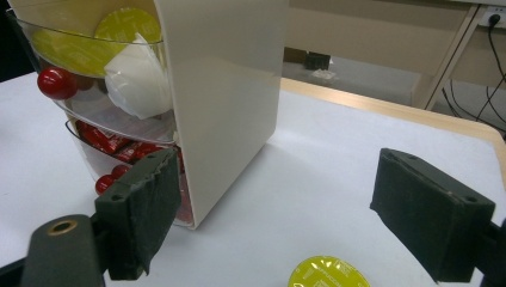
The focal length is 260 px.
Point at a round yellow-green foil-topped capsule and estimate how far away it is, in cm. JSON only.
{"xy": [327, 273], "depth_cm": 16.4}
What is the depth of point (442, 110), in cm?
175.8
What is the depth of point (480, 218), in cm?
6.3
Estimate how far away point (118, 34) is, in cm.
20.3
